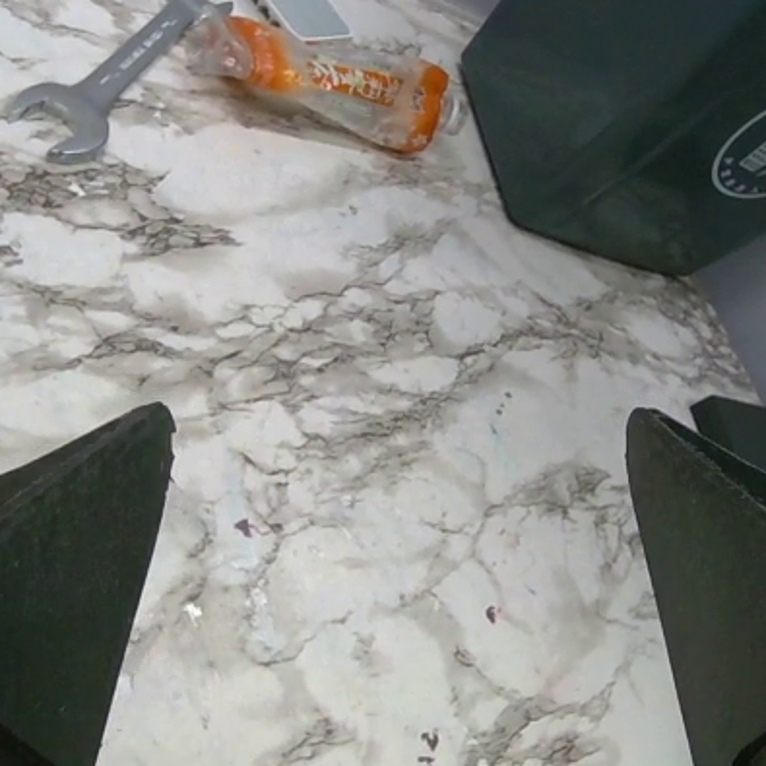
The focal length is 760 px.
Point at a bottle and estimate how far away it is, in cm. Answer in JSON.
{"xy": [390, 97], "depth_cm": 54.8}
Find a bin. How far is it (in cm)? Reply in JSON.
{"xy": [734, 33], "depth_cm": 48.3}
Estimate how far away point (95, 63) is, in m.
0.449
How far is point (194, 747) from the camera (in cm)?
30.0
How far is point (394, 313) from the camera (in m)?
0.501
